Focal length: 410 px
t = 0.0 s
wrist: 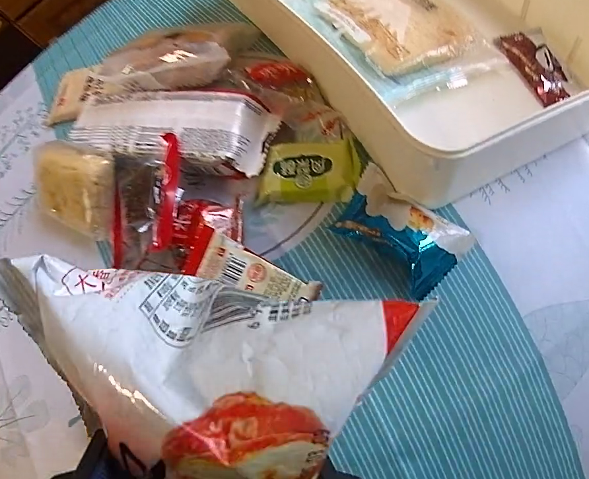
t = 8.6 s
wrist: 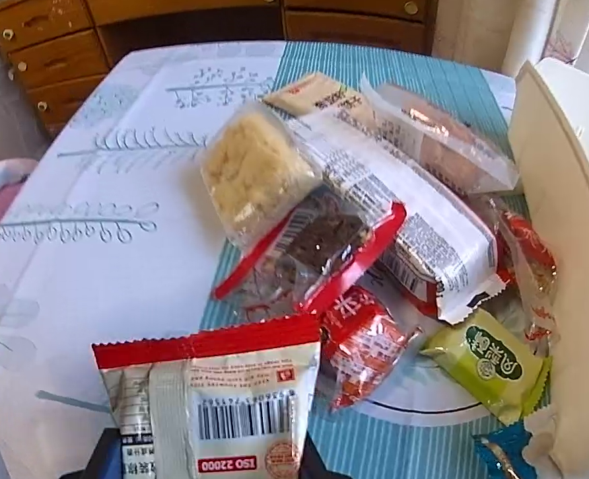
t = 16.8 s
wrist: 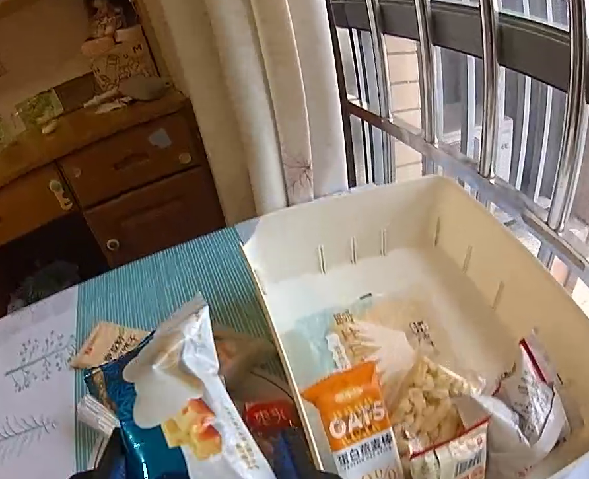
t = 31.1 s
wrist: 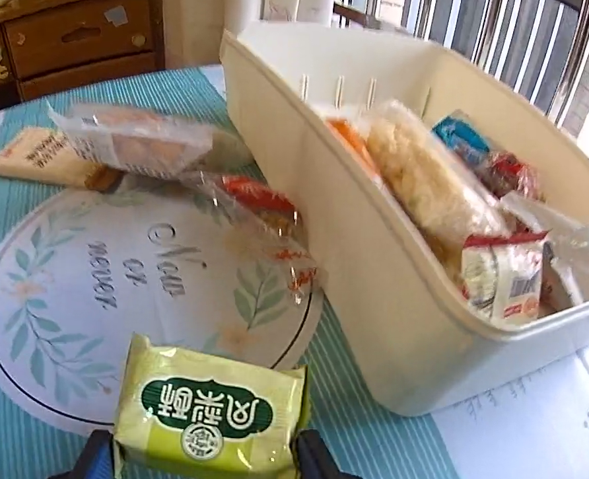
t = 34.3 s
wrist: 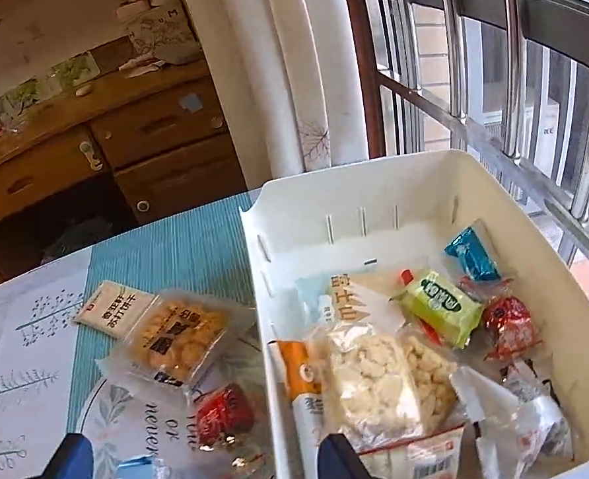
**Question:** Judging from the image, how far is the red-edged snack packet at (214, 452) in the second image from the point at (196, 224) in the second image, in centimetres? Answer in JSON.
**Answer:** {"value_cm": 18.7}

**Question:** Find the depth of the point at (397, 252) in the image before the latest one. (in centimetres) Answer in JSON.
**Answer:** {"value_cm": 14.2}

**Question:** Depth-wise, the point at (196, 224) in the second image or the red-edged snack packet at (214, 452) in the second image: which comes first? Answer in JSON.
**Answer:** {"value": "red-edged snack packet at (214, 452) in the second image"}

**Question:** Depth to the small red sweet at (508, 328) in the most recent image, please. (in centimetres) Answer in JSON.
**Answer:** {"value_cm": 27.8}

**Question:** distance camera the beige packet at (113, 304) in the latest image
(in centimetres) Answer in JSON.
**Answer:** {"value_cm": 40.6}

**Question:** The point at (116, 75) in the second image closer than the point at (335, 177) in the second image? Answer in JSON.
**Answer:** {"value": false}

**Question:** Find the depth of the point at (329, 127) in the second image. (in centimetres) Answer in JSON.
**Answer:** {"value_cm": 26.2}

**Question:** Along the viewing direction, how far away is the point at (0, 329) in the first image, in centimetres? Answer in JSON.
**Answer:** {"value_cm": 28.6}

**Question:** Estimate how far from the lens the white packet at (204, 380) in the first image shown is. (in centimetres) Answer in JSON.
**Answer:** {"value_cm": 7.5}

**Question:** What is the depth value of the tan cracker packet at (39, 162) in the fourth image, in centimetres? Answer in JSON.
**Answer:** {"value_cm": 26.6}

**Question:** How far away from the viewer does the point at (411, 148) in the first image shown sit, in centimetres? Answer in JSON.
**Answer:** {"value_cm": 18.5}

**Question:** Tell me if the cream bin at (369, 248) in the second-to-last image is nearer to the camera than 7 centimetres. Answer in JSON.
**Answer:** {"value": false}

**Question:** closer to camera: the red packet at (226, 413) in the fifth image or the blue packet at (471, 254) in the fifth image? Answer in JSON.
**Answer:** {"value": "red packet"}

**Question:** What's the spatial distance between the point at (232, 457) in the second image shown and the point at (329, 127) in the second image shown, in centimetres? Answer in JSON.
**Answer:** {"value_cm": 21.8}

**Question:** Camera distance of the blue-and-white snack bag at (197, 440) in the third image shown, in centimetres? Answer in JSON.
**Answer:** {"value_cm": 9.0}

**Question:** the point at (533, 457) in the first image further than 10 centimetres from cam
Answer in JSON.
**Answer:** {"value": true}

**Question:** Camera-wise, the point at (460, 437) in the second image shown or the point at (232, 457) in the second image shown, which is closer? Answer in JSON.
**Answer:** {"value": "point at (232, 457) in the second image shown"}

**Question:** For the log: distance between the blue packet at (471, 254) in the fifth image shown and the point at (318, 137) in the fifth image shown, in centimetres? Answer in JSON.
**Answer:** {"value_cm": 25.7}

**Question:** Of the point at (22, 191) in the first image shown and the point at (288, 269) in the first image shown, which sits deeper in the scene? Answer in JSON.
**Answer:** {"value": "point at (22, 191) in the first image shown"}

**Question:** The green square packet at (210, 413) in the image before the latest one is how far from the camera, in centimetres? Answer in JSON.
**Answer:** {"value_cm": 10.5}

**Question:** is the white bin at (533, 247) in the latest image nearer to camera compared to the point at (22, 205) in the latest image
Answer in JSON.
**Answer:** {"value": true}

